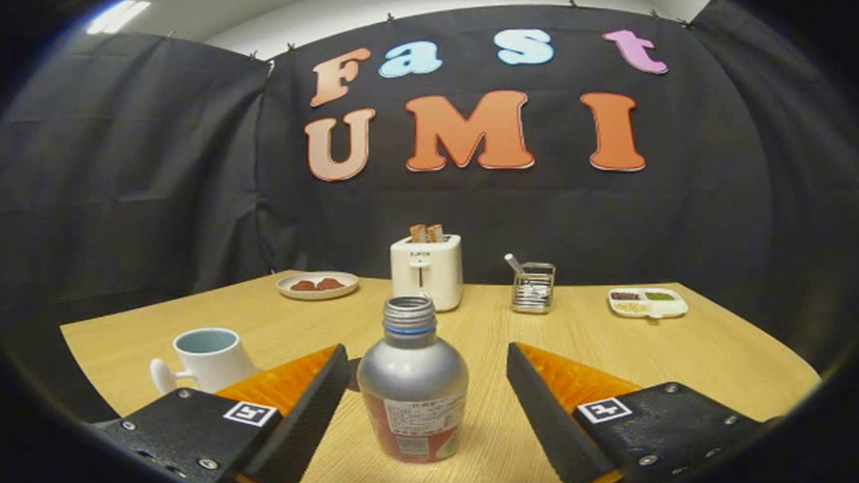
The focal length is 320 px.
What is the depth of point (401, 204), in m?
1.01
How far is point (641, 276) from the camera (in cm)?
78.1
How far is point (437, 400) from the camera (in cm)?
17.6
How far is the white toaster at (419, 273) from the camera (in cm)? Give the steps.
Physical span ≈ 14.4 cm
Edges: (391, 274), (461, 272)
Span in pixels = √((461 − 391)² + (274 − 272)²) = 70 px
Depth = focal length × physical span ÷ span in pixels = 320 × 14.4 ÷ 70 = 65.8 cm
